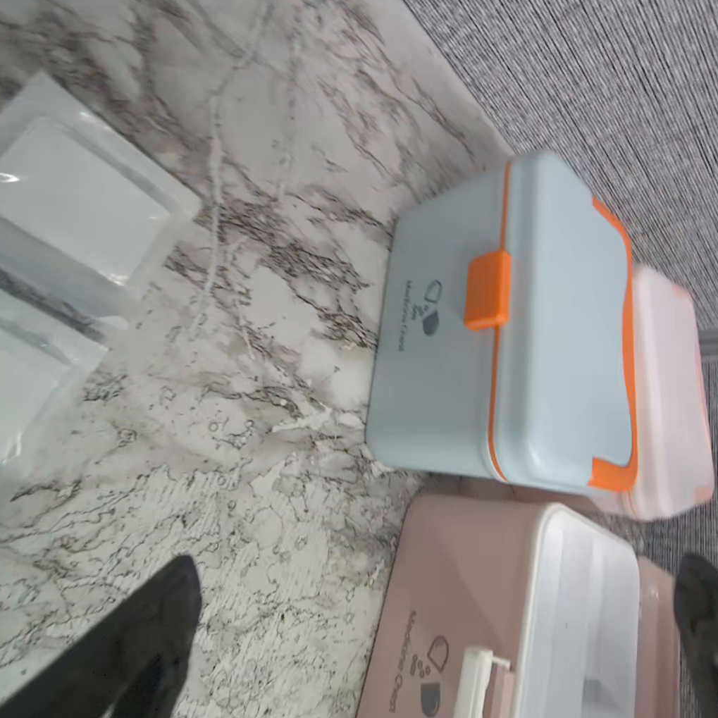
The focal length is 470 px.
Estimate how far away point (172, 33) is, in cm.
30.3
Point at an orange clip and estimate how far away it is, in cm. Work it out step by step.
Location: (490, 288)
Endpoints: (486, 328), (490, 252)
Size in pixels = √((490 − 486)² + (328 − 252)²) = 76 px
Real size ≈ 4.7 cm
Depth = focal length × real size ÷ size in pixels = 470 × 4.7 ÷ 76 = 29.1 cm
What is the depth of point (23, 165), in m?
0.24
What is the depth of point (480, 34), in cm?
52.2
